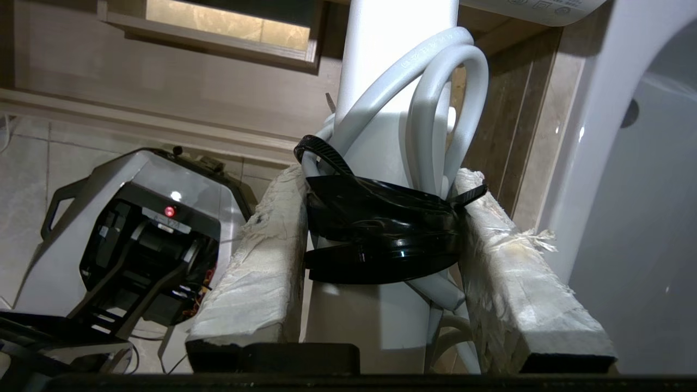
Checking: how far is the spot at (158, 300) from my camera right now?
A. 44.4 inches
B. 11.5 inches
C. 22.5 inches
A
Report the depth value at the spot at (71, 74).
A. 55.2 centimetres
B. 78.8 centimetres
B
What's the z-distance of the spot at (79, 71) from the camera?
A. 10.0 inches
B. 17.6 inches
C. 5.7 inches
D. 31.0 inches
D
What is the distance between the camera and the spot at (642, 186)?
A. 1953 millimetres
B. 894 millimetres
B
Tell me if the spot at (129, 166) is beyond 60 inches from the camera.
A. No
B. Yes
A
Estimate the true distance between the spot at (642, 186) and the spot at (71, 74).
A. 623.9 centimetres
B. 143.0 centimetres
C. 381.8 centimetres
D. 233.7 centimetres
B
